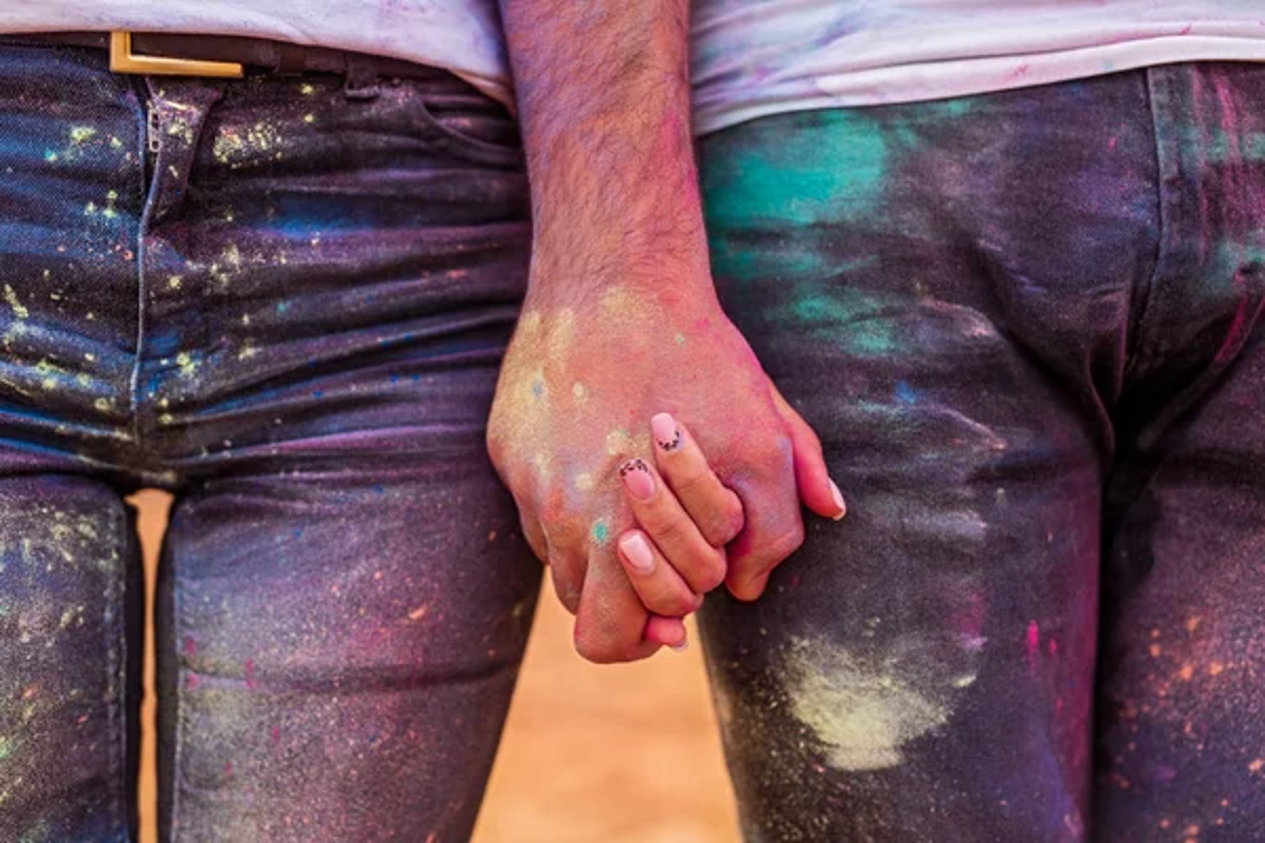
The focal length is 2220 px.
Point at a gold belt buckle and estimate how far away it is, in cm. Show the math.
Location: (163, 64)
Endpoints: (110, 53), (243, 74)
Apparent size = √((243 - 110)² + (74 - 53)²) = 135 px
Physical size ≈ 5.2 cm
Distance = focal length × physical size / apparent size = 2220 × 5.2 / 135 = 85.5 cm
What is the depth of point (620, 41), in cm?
89.3
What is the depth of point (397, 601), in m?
0.910
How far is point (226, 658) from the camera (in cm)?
89.7
